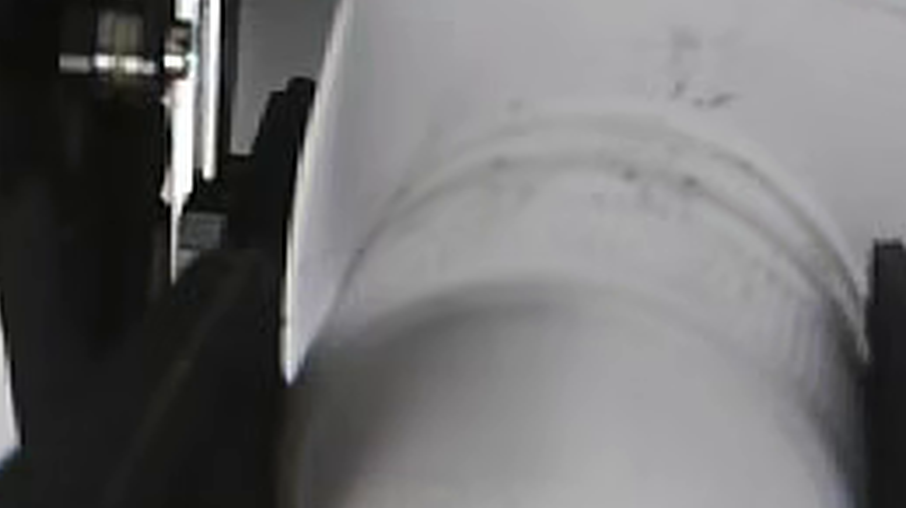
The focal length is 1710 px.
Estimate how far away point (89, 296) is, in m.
0.17
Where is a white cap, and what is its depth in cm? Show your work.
Pixel: (571, 467)
Edges: (288, 444), (855, 444)
Apparent size = 855 − 288 = 567 px
True size ≈ 3.6 cm
Depth = focal length × true size ÷ apparent size = 1710 × 3.6 ÷ 567 = 10.9 cm
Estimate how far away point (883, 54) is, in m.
0.12
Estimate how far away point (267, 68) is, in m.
0.24
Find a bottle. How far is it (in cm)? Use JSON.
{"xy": [666, 61], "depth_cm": 12.2}
